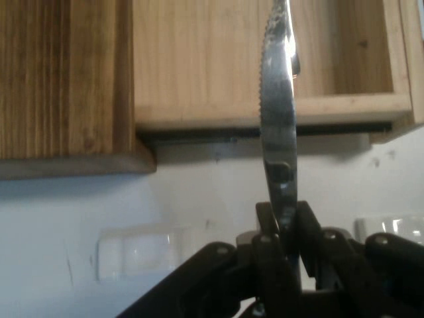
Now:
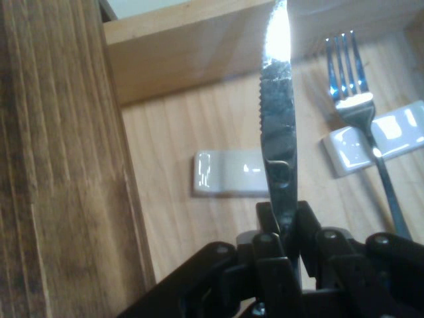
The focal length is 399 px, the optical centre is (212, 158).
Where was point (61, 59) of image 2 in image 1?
out of view
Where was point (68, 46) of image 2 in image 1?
out of view
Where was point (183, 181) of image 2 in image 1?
out of view
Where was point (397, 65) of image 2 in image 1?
out of view
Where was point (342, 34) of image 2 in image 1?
out of view
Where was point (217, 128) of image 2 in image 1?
out of view
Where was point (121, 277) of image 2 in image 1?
out of view
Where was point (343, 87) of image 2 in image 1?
out of view
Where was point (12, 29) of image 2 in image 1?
out of view
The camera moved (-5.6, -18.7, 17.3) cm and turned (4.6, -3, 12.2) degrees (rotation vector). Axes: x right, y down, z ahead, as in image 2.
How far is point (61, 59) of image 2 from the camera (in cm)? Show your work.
In image 1: out of view, so can't triangulate
Depth by eye ≈ 22.6 cm
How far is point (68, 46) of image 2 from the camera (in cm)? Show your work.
In image 1: out of view, so can't triangulate
Depth by eye ≈ 22.9 cm
